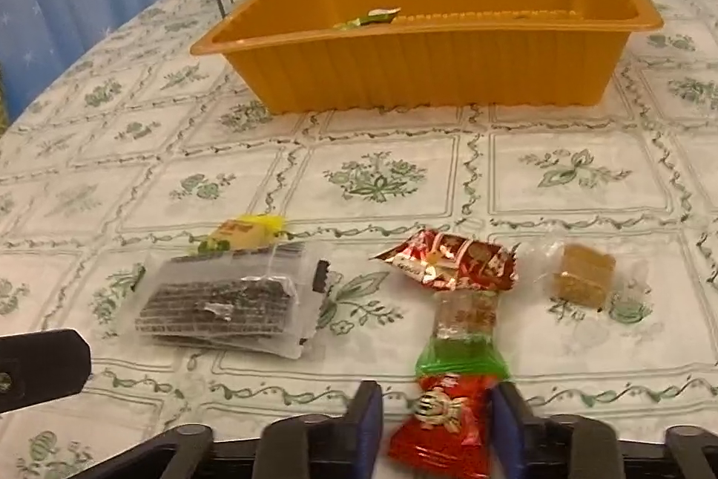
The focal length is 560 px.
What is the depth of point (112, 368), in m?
0.20
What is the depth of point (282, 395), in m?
0.18
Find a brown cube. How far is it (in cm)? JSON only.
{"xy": [584, 275], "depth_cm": 19.5}
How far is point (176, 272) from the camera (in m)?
0.21
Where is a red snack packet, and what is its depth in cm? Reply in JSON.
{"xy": [443, 437], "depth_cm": 15.2}
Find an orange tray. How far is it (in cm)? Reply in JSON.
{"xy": [468, 27], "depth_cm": 26.1}
